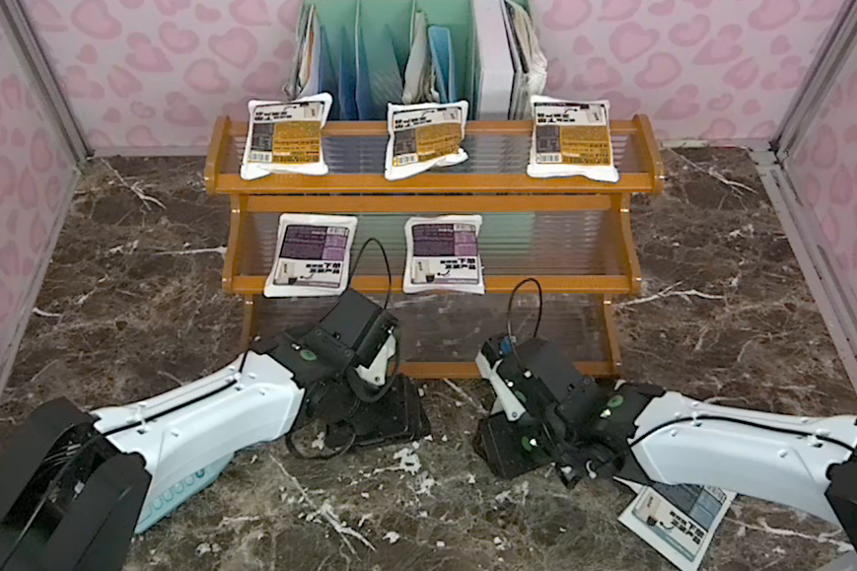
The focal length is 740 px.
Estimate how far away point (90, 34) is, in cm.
110.6
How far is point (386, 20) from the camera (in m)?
1.081
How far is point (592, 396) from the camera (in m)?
0.708
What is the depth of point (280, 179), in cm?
80.1
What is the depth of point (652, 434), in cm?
60.6
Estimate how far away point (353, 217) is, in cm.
93.3
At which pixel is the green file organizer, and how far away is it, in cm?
(483, 50), 97.6 cm
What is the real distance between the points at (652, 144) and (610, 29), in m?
0.361
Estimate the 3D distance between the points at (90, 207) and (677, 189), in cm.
93.6
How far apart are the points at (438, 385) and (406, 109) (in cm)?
36.6
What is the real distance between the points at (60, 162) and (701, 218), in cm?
104.7
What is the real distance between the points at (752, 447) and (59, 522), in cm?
48.1
